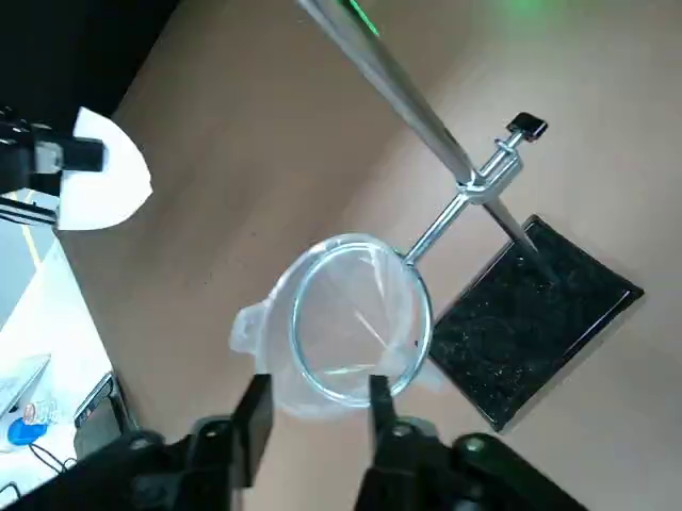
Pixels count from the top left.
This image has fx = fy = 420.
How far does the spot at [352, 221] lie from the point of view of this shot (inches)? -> About 24.2 inches.
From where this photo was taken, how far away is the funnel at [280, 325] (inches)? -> About 8.5 inches.
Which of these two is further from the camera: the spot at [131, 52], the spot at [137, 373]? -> The spot at [131, 52].
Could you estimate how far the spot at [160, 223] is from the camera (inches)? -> About 34.4 inches.
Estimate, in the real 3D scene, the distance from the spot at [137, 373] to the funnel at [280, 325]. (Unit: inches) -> About 28.9 inches.
